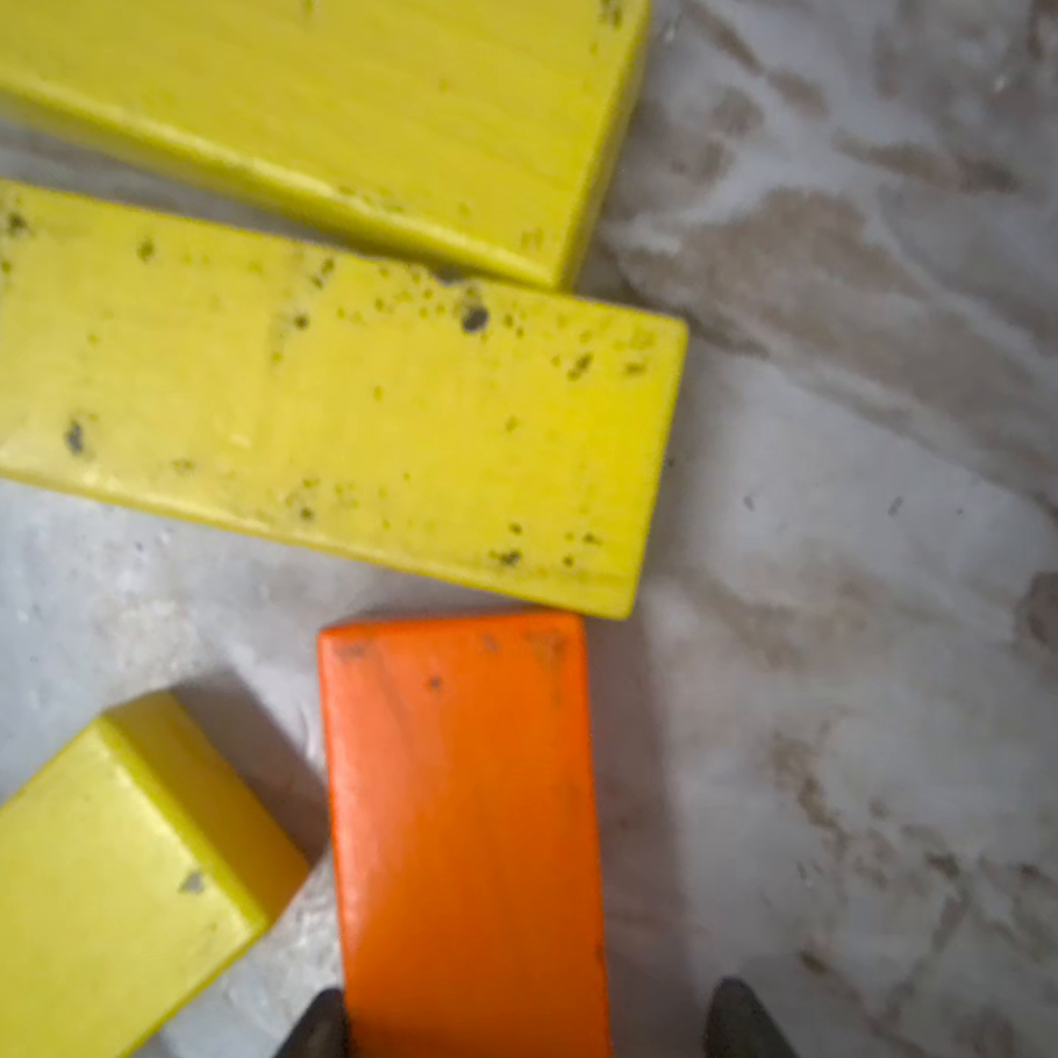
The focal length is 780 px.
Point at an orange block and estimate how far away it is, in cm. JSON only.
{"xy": [460, 771], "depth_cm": 8.1}
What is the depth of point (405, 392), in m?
0.082
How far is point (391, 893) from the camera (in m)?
0.082
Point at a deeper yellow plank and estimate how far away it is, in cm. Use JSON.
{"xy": [127, 872], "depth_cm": 8.5}
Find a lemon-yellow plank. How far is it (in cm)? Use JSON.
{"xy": [329, 54], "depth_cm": 8.0}
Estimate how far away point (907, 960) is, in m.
0.095
